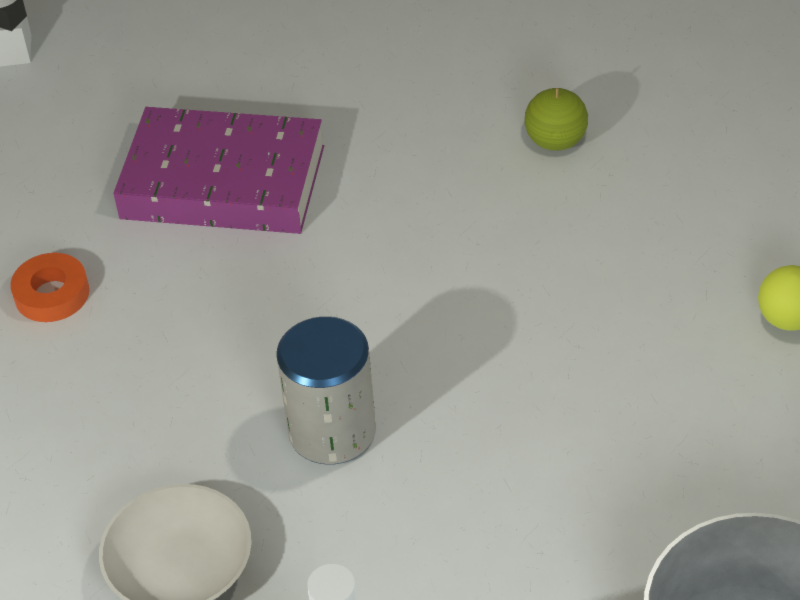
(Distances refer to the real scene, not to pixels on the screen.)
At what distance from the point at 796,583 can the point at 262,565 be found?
0.416 metres

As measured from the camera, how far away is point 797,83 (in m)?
1.754

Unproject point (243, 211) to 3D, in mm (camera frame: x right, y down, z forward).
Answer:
(-145, -82, 1636)

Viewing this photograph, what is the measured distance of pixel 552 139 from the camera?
5.487ft

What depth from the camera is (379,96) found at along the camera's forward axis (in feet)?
5.804

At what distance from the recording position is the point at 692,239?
161.9cm

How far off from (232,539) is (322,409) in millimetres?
126

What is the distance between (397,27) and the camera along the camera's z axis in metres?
1.839

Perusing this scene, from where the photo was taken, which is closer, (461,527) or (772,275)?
(461,527)

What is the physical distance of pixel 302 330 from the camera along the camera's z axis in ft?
4.662

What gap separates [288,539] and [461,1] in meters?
0.692

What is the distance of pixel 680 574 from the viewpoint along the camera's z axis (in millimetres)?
1326

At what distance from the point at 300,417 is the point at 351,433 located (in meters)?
0.045

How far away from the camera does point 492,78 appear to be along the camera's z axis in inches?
70.05

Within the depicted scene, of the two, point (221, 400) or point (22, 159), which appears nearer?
point (221, 400)

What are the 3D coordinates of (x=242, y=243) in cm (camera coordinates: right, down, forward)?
(-14.6, -5.3, 164.2)

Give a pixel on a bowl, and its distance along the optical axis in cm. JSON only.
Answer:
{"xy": [175, 545], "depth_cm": 141.6}

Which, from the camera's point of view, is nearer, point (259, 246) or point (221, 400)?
point (221, 400)
